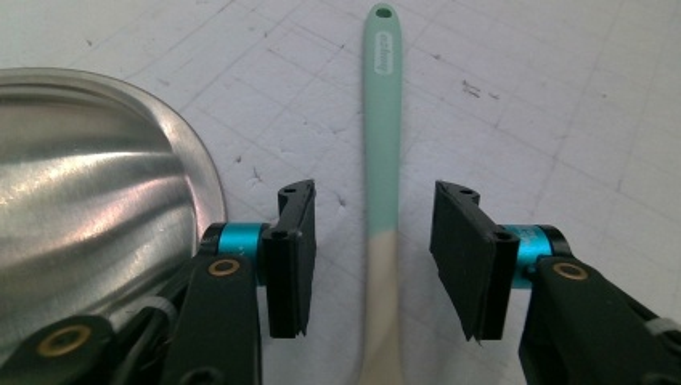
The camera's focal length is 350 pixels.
Is the spot at pixel (543,79) farther from the camera than the spot at pixel (129,113), or is it the other way around?
(A) the spot at pixel (129,113) (B) the spot at pixel (543,79)
-> B
Need depth of the spot at pixel (156,183) from the camera.
(A) 0.152 m (B) 0.242 m (C) 0.385 m (D) 0.096 m
-> D
If I'm looking through this camera, how far away is the spot at pixel (437,108)?
(A) 0.074 m (B) 0.137 m (C) 0.253 m
-> B
Of the spot at pixel (297,283) and the spot at pixel (95,119), which one is farther from the camera?
(A) the spot at pixel (297,283) (B) the spot at pixel (95,119)
-> B
Quick check: how far is the spot at pixel (352,332) from the spot at pixel (95,119)?
(A) 0.099 m (B) 0.217 m
-> A
How far is the spot at pixel (543,79) away from the spot at pixel (297,283)?
(A) 0.139 m (B) 0.066 m
-> A
How far does the spot at pixel (352,332) lie from the point of view of this shot?
(A) 0.387 m (B) 0.763 m (C) 0.197 m (D) 0.100 m
-> D
How distant is the spot at pixel (156,183) from the spot at pixel (437,108)?
(A) 0.102 m (B) 0.048 m (C) 0.220 m
-> A
